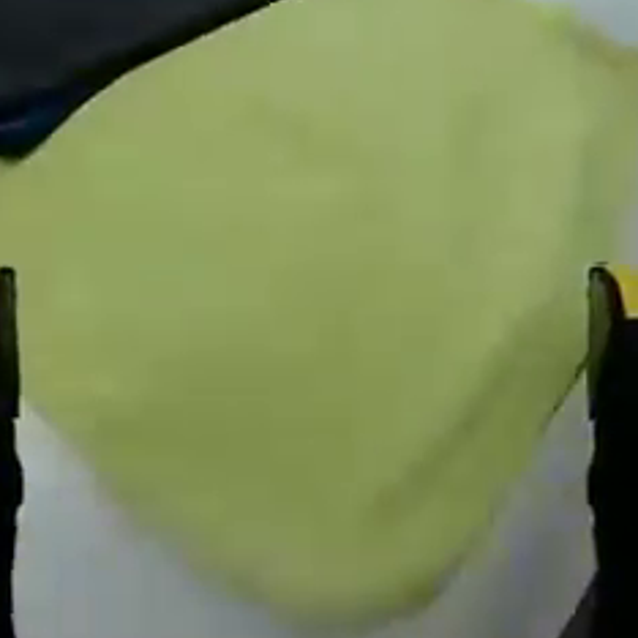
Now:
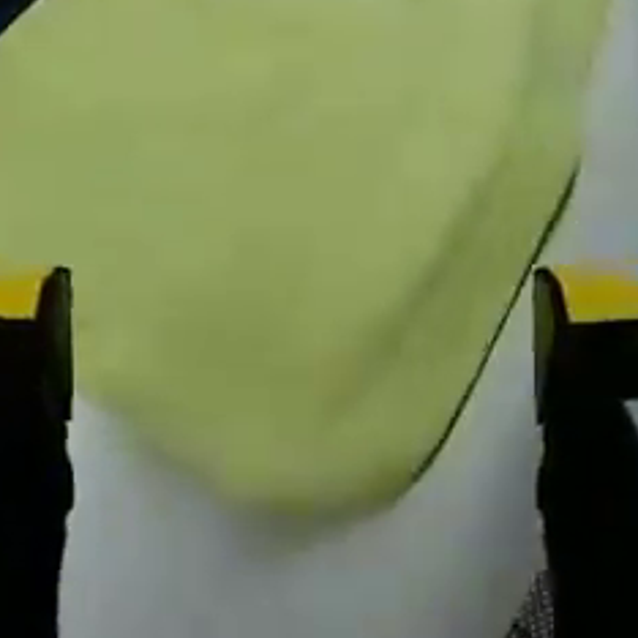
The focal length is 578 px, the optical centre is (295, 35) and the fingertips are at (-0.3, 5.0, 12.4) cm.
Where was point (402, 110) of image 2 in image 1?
[451, 251]
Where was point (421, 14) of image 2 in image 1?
[473, 153]
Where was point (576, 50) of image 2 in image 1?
[614, 197]
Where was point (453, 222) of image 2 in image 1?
[493, 362]
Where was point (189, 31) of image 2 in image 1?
[247, 153]
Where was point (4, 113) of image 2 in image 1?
[54, 213]
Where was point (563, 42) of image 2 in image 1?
[601, 187]
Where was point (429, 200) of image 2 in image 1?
[470, 341]
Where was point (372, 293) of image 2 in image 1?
[414, 427]
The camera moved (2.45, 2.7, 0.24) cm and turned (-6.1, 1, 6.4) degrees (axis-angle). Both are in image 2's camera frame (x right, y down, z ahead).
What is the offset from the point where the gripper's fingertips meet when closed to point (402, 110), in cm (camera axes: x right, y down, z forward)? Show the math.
Match in image 1: (451, 251)
Lens distortion: too large to triangulate
Estimated depth ≈ 21.4 cm
Right of the camera = (x − centre x) × depth / focal length = (402 − 295) × 21.4 / 578 = 4.0 cm
Down from the camera = (y − centre y) × depth / focal length = (110 − 35) × 21.4 / 578 = 2.8 cm
From the fingertips = (right, down, depth) − fingertips = (4.0, 2.8, 21.4) − (-0.3, 5.0, 12.4) = (4.3, -2.2, 9.0) cm
If I closed now, would that point be between the fingertips? no
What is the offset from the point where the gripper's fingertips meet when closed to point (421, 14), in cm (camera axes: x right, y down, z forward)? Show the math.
Match in image 1: (473, 153)
Lens distortion: too large to triangulate
Estimated depth ≈ 25.5 cm
Right of the camera = (x − centre x) × depth / focal length = (421 − 295) × 25.5 / 578 = 5.6 cm
Down from the camera = (y − centre y) × depth / focal length = (14 − 35) × 25.5 / 578 = -0.9 cm
From the fingertips = (right, down, depth) − fingertips = (5.6, -0.9, 25.5) − (-0.3, 5.0, 12.4) = (5.9, -5.9, 13.1) cm
If I closed now, would that point be between the fingertips? no
